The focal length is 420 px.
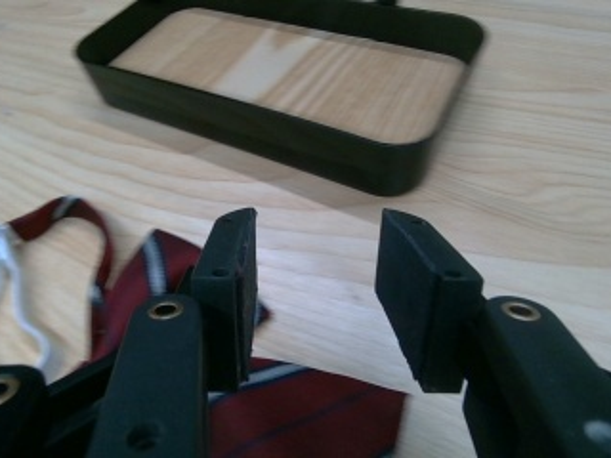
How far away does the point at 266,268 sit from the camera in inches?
6.47

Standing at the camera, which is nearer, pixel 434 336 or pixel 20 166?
pixel 434 336

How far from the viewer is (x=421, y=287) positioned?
79 millimetres

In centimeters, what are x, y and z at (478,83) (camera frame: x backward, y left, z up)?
(-21.8, -8.9, 7.5)

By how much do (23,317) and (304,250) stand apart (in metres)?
0.12

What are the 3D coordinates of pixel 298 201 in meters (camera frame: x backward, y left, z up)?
(-0.182, 0.003, 0.012)

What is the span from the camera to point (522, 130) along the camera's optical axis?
7.71 inches

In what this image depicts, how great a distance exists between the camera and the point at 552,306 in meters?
0.15

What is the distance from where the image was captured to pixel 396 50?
8.86 inches

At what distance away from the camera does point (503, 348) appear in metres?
0.06

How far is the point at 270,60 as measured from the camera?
231 mm

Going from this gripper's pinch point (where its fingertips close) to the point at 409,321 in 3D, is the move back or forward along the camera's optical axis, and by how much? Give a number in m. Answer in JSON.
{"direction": "back", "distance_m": 0.027}

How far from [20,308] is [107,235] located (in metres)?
0.04

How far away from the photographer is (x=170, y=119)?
0.21 metres

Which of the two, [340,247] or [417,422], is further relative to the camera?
[340,247]

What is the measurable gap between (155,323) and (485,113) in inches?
7.54

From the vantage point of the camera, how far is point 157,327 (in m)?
0.07

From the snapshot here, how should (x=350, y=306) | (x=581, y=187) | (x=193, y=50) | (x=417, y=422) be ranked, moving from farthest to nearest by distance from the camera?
(x=193, y=50), (x=581, y=187), (x=350, y=306), (x=417, y=422)

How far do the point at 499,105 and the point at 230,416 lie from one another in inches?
7.30

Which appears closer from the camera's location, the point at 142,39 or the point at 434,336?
the point at 434,336

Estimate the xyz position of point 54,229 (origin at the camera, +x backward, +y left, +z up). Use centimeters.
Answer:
(-18.5, 11.6, 0.0)

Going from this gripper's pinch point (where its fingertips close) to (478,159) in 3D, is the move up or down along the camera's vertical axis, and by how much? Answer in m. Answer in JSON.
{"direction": "up", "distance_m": 0.037}

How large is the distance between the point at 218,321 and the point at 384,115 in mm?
151

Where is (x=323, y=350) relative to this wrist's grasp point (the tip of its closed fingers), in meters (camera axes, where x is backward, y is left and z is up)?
(-0.032, -0.003, -0.036)

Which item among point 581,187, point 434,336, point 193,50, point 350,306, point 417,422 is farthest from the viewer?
point 193,50

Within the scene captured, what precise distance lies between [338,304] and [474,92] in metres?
0.14

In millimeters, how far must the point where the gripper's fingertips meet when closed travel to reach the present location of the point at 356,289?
49
